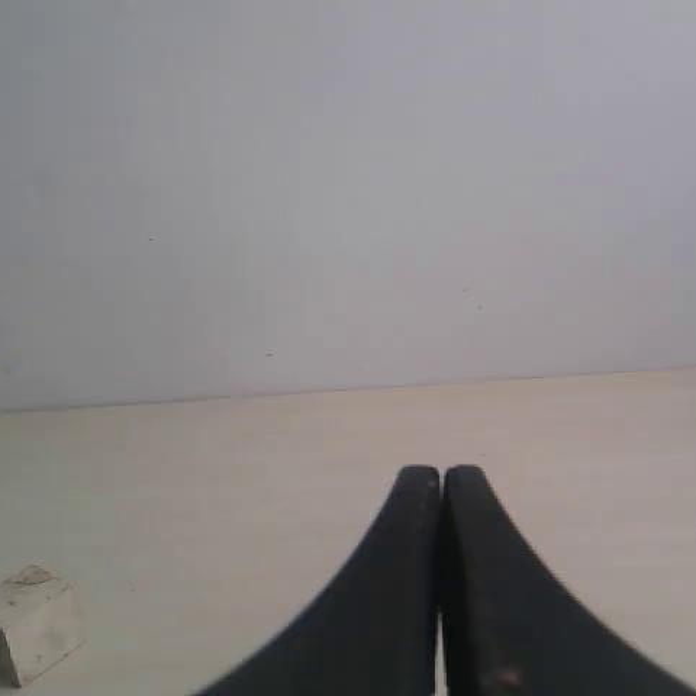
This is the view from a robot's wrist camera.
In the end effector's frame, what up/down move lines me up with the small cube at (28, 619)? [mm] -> down: 205 millimeters
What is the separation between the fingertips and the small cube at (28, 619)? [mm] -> ~354 millimeters
